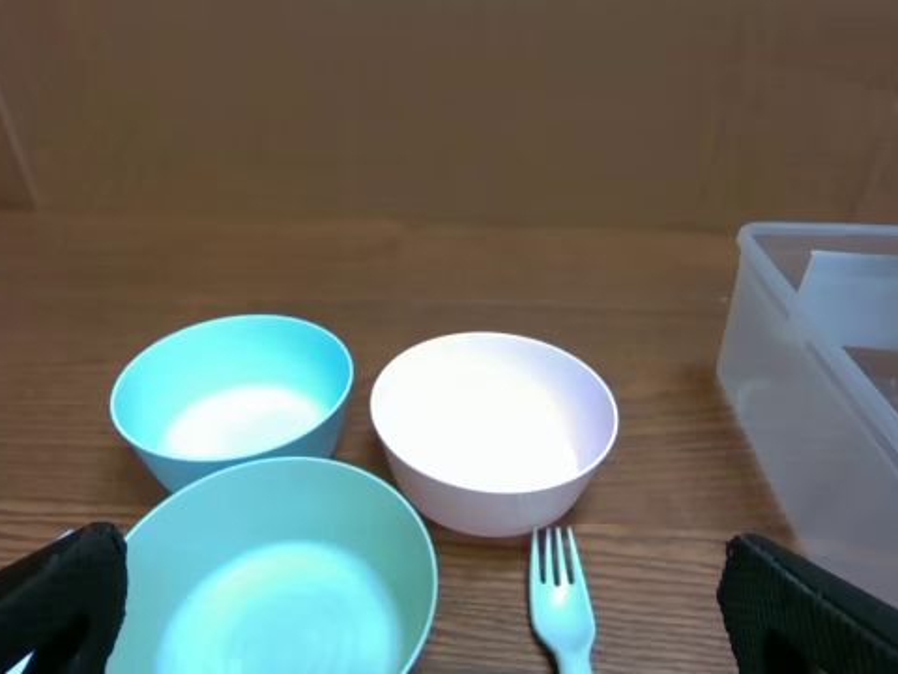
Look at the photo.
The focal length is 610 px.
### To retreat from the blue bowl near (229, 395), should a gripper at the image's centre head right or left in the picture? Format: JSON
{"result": "right"}

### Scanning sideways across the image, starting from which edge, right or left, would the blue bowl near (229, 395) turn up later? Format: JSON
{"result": "right"}

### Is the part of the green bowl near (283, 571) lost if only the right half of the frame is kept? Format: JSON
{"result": "yes"}

